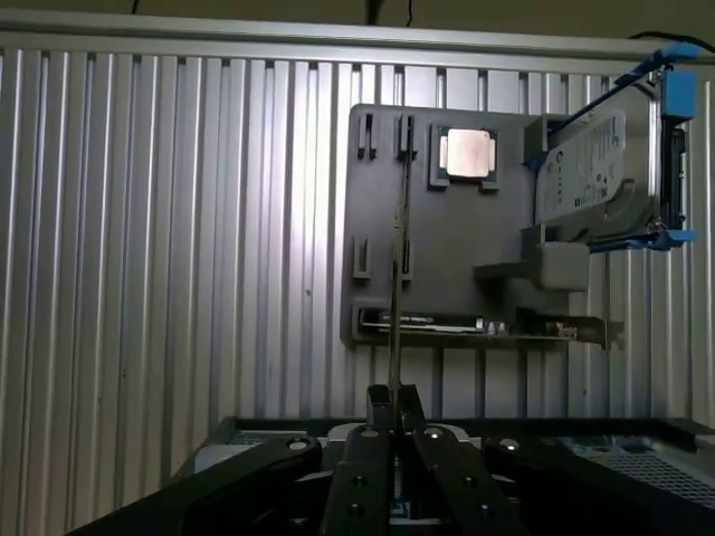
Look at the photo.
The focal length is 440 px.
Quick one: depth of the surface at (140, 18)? 40.0 centimeters.
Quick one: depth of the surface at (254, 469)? 9.1 centimeters.
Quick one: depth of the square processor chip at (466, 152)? 38.7 centimeters.
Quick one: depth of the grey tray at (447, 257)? 39.6 centimeters.
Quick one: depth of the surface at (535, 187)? 40.3 centimeters.
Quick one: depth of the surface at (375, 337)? 36.4 centimeters.
